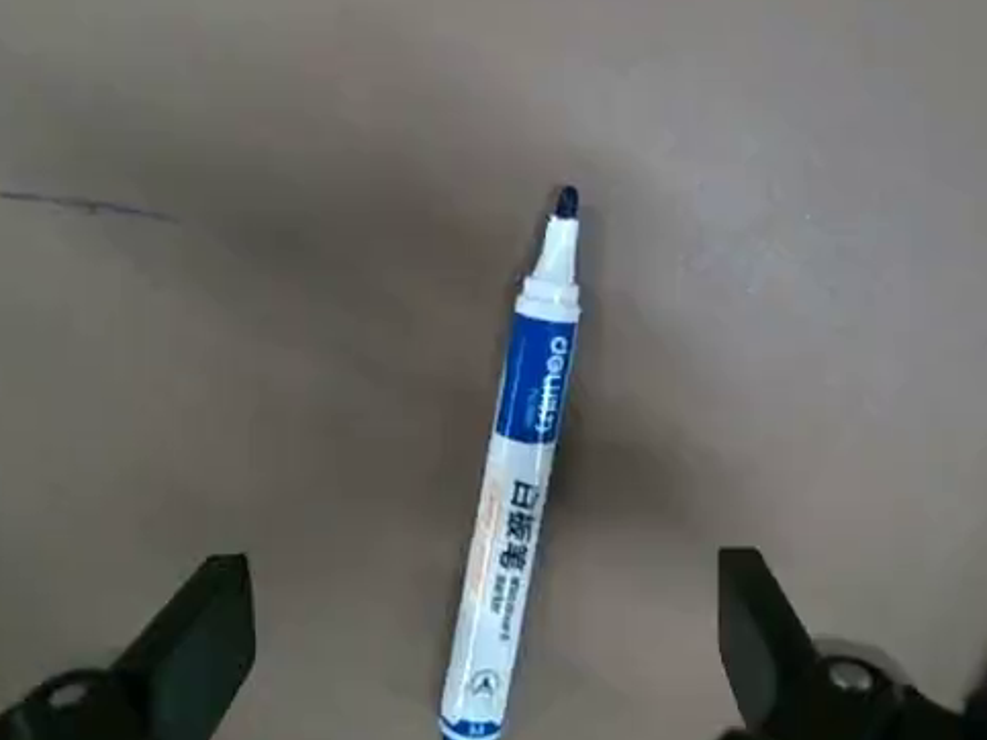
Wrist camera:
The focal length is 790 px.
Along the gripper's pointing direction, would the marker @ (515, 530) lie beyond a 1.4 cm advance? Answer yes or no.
yes
